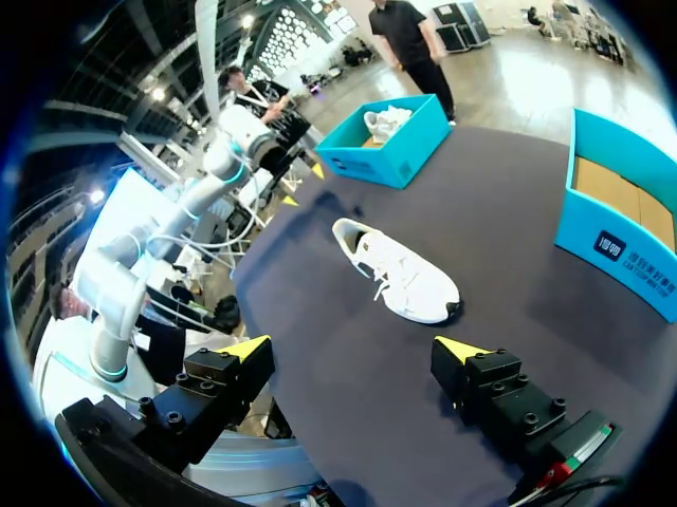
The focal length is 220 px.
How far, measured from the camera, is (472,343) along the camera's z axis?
12.13 inches

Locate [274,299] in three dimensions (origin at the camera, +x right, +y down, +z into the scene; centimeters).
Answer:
(-24.9, 12.5, 66.5)

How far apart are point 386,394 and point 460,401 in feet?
1.076

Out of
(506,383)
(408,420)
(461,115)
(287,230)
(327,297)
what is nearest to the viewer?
(506,383)

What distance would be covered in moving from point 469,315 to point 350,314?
24.9 centimetres

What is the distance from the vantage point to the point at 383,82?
3.465m

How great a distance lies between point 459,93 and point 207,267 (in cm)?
513.9

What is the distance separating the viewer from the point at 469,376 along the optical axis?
0.068m

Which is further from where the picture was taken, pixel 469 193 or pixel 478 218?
pixel 469 193

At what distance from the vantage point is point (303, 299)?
1.929ft

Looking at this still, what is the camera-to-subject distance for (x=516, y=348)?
0.259 meters

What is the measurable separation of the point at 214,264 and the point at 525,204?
4.634 metres

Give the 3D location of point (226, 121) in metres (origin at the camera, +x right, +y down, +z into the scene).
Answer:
(-0.357, -0.390, 0.464)

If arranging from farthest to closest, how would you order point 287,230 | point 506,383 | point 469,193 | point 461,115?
point 461,115, point 287,230, point 469,193, point 506,383

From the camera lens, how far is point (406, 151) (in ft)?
1.719

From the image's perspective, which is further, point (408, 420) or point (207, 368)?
point (408, 420)

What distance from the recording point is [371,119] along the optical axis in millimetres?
704

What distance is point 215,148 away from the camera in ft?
1.513

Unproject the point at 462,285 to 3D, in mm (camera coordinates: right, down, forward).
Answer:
(198, 47, 367)

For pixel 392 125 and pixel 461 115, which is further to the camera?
pixel 461 115

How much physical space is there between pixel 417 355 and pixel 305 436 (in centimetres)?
31.4

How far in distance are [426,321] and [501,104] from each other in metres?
2.691

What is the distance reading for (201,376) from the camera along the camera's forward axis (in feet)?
0.209
